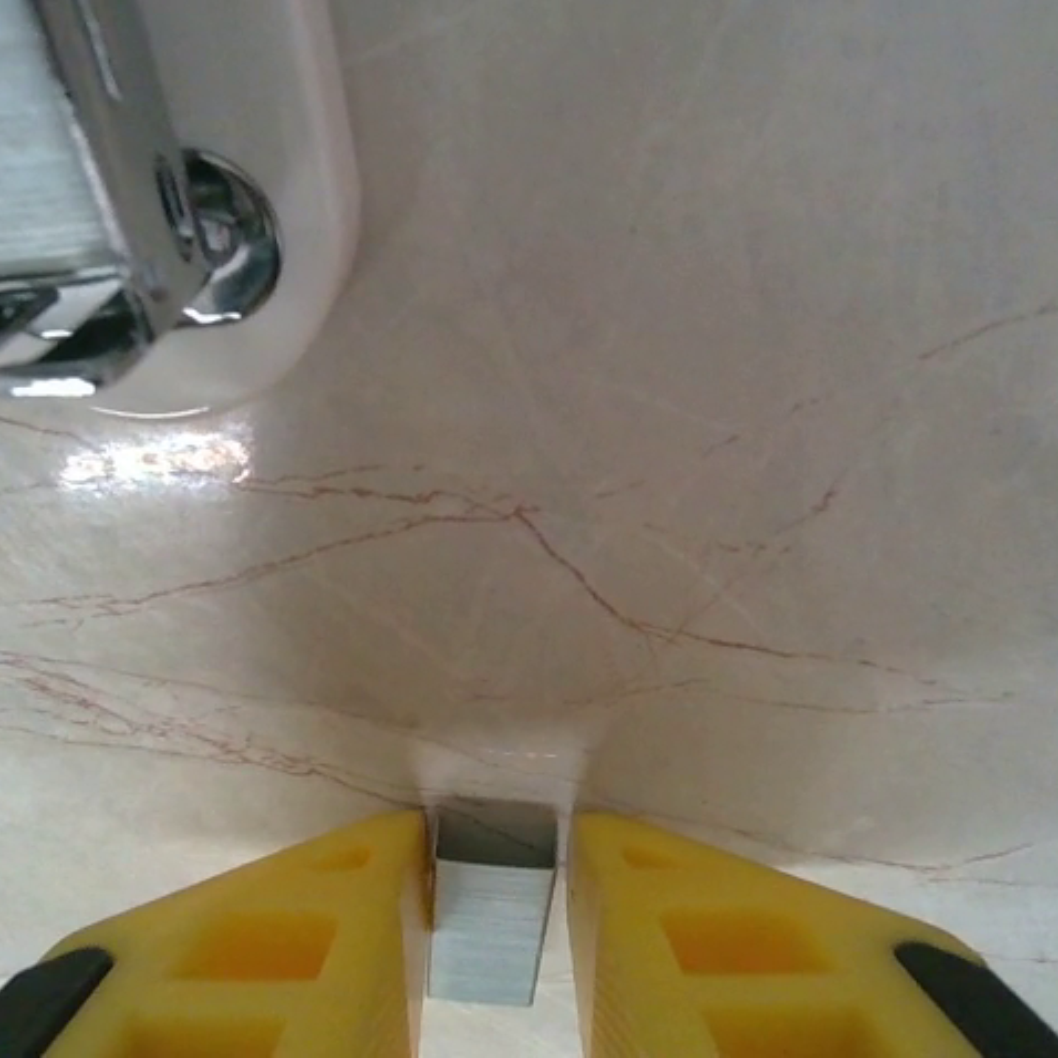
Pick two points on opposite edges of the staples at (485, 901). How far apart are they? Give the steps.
True size ≈ 1.2 cm
Endpoints: (435, 901), (550, 902)
Apparent size = √((550 - 435)² + (902 - 901)²) = 115 px
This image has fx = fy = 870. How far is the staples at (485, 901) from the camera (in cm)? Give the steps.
Depth = focal length × true size / apparent size = 870 × 1.2 / 115 = 9.1 cm
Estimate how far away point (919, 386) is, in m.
0.06
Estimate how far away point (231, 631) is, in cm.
7.9
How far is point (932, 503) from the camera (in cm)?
6.7
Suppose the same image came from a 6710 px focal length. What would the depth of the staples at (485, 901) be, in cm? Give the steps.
Depth = focal length × true size / apparent size = 6710 × 1.2 / 115 = 70.0 cm
